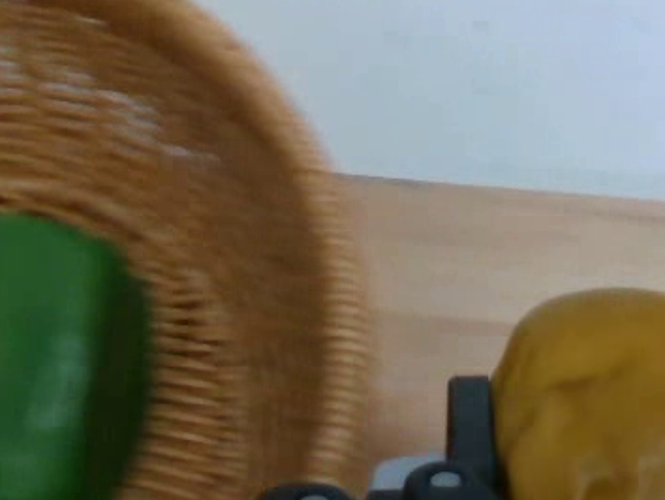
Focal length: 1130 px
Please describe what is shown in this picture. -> A woven wicker basket holding a smooth green object is on the left, while a rounded yellowish-brown object is beside a black gripper finger at the lower right, above a light wooden surface.
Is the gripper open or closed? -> This cannot be determined with certainty, as the gripper is only partly in view.
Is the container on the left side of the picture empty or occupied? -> Occupied
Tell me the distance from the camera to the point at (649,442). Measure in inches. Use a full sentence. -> The point at (649,442) sits 5.9 in from the camera.
